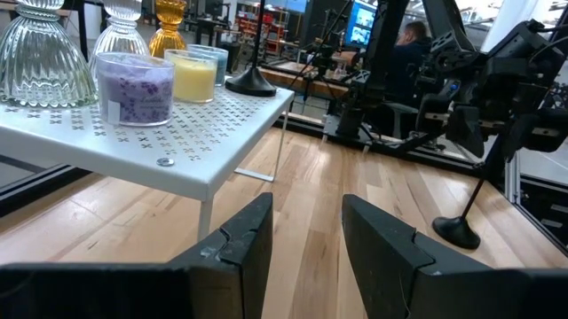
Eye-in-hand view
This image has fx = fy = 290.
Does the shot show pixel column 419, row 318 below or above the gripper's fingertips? Below.
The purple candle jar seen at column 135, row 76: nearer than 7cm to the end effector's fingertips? No.
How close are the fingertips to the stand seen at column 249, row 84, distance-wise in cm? 30.4cm.
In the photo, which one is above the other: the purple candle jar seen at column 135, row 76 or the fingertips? The purple candle jar seen at column 135, row 76.
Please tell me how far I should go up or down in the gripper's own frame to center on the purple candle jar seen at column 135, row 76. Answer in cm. Up: 4.3cm.
